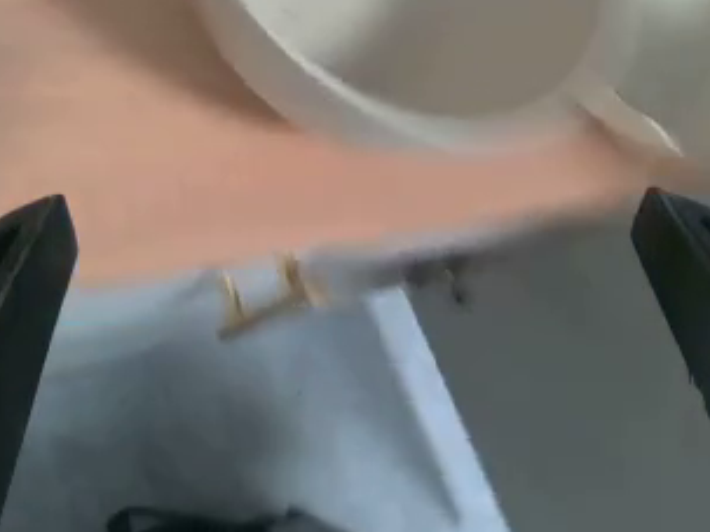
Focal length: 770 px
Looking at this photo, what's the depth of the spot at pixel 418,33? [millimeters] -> 296mm or so.
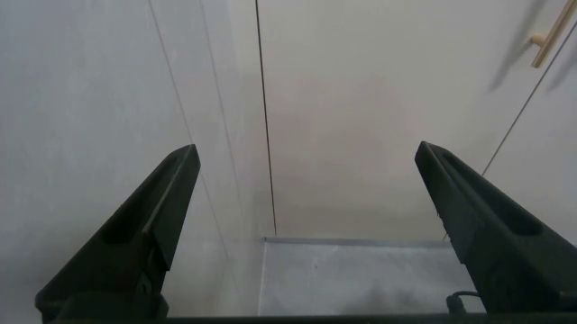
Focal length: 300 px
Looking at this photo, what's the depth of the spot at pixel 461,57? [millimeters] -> 385mm or so.
